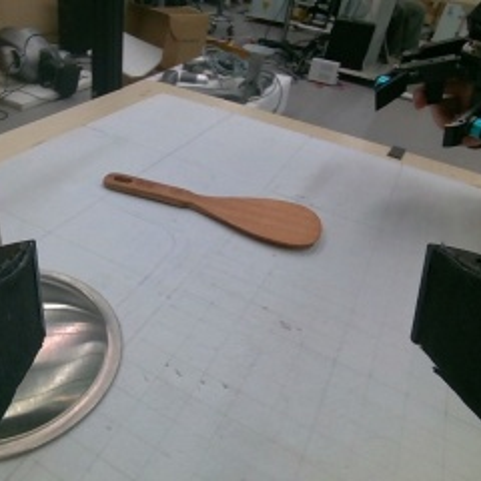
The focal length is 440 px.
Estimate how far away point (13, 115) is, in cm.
212.9
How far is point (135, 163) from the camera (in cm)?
50.1
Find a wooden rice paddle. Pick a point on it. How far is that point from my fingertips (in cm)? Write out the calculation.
Where the fingertips would meet: at (221, 268), depth ≈ 11.4 cm
Wooden rice paddle: at (273, 221), depth ≈ 42.0 cm
Ahead = object depth - fingertip depth = 42.0 - 11.4 = 30.6 cm
Right of the fingertips ≈ 7.6 cm
Down from the fingertips ≈ -2.6 cm
Total distance = √(ahead² + right² + down²) = √(30.6² + 7.6² + (-2.6)²) = 31.6 cm
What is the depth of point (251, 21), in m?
4.974
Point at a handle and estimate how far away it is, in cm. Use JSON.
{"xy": [121, 183], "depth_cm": 44.6}
